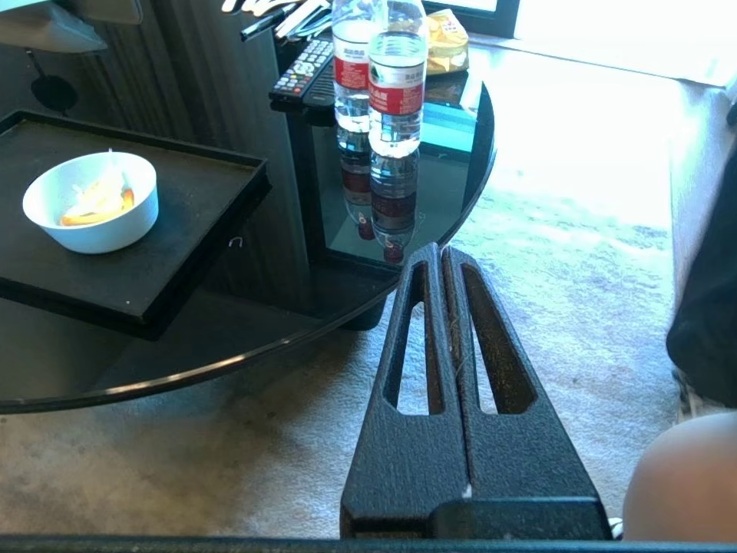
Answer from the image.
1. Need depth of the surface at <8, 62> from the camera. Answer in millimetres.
Approx. 788 millimetres.
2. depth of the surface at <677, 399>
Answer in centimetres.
Approx. 88.1 centimetres.
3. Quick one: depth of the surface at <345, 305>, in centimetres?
Approx. 46.3 centimetres.
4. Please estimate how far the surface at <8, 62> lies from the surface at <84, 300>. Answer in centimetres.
Approx. 56.1 centimetres.
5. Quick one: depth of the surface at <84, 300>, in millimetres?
Approx. 456 millimetres.
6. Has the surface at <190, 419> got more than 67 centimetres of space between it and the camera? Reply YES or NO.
YES.
